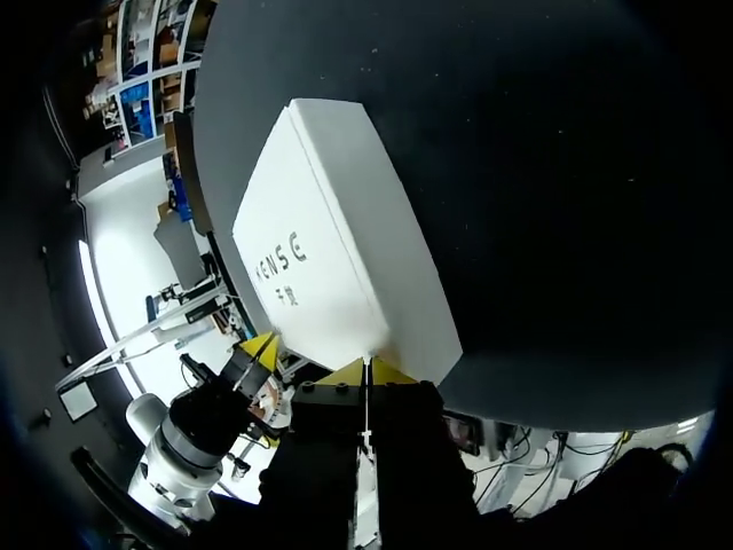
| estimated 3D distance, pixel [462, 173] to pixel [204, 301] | 145 cm. |
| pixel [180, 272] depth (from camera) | 233 cm. |
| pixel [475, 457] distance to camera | 80 cm. |
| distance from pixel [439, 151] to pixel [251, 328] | 138 cm. |
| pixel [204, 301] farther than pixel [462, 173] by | 106 cm. |
